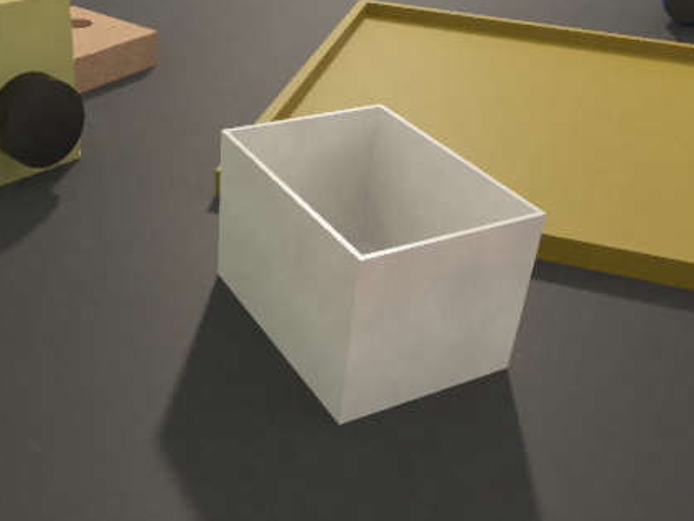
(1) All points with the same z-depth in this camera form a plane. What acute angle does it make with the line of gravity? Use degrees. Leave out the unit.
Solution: 32
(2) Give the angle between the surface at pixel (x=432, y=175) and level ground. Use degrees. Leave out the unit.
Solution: 90
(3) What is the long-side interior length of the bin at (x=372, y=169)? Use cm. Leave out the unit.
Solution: 9
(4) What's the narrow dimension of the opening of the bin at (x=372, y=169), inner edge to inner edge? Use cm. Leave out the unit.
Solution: 7
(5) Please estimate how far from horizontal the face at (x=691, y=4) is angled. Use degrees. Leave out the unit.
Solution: 90
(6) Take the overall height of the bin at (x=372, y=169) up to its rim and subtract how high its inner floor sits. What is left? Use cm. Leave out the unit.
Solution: 6
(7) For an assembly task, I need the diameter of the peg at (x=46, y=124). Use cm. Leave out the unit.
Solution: 4
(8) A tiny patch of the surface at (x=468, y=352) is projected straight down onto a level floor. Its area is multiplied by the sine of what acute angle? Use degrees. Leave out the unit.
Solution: 0
